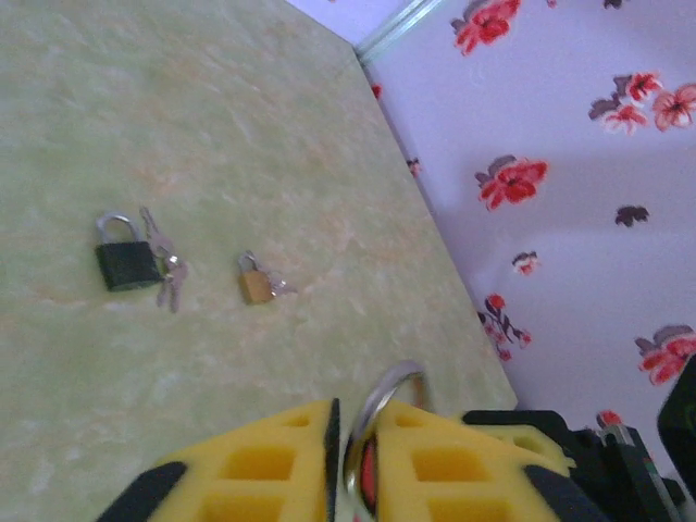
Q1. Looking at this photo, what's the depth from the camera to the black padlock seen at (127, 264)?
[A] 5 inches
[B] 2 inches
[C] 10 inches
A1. [C]

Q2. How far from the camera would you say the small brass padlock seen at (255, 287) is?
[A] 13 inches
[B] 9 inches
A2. [A]

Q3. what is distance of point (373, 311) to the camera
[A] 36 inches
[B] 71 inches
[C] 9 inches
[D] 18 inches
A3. [D]

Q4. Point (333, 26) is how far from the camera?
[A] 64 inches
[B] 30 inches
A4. [B]

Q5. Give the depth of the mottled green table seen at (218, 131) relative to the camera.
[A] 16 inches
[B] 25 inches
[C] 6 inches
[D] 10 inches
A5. [A]

